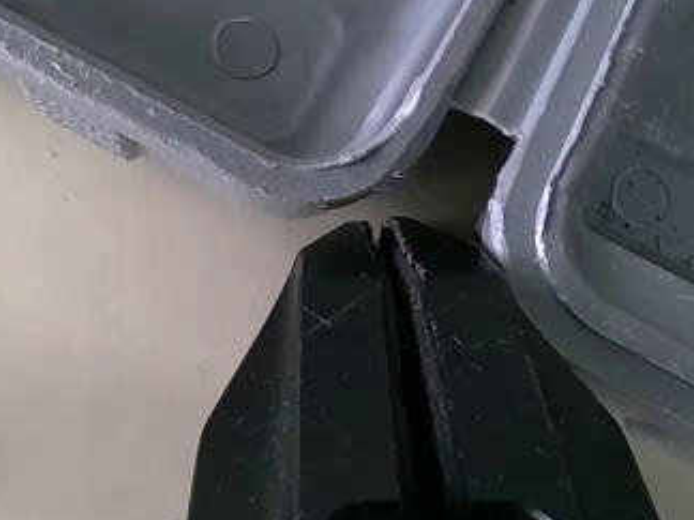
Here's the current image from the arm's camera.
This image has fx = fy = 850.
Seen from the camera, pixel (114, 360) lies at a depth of 93 millimeters.
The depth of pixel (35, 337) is 92 millimeters.
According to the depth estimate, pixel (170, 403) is 93 millimeters from the camera.
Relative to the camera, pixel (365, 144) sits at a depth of 82 millimeters.
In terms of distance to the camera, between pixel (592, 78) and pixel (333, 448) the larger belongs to pixel (592, 78).
